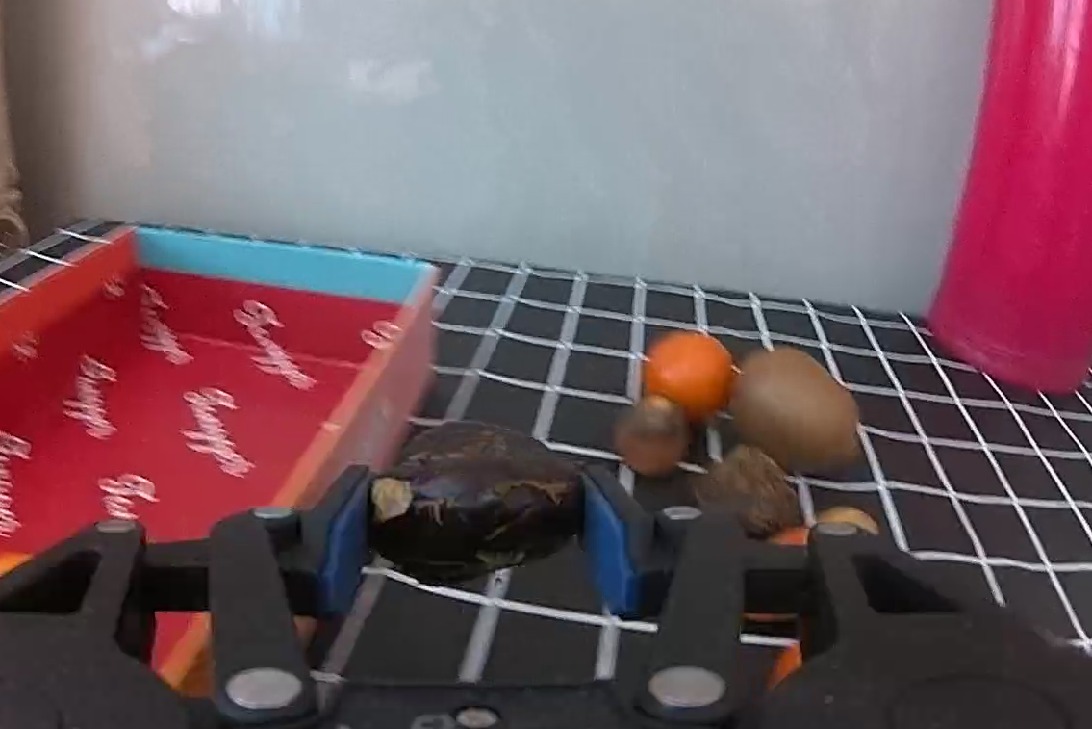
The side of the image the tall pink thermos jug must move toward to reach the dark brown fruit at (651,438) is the left.
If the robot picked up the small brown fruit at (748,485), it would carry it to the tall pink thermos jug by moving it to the right in the frame.
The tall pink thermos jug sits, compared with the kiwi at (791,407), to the right in the photo.
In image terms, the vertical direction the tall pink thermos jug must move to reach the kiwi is down.
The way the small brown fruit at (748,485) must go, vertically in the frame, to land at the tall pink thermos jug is up.
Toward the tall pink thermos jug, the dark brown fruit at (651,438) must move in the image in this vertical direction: up.
